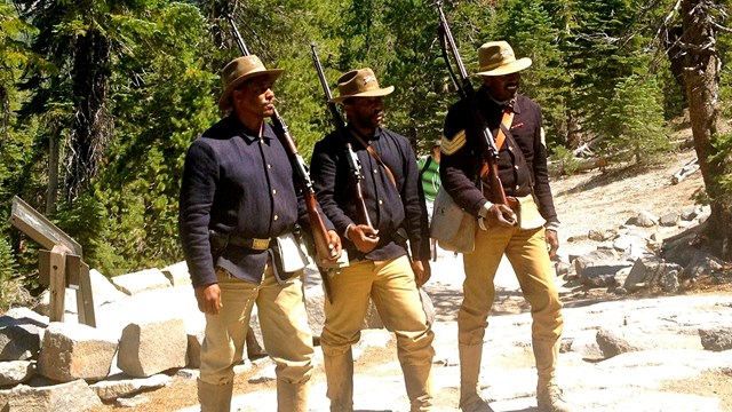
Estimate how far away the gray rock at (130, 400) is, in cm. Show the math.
Endpoints: (114, 404), (149, 398)
Physical span ≈ 33.0 cm
Span in the image = √((149 - 114)² + (404 - 398)²) = 36 px
Focal length ≈ 860 px
Depth = focal length · physical span / span in the image = 860 · 33.0 / 36 = 788.3 cm
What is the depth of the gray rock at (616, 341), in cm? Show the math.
Endpoints: (599, 348), (642, 348)
Physical span ≈ 34.2 cm
Span in the image = 642 - 599 = 43 px
Depth = focal length · physical span / span in the image = 860 · 34.2 / 43 = 684.0 cm
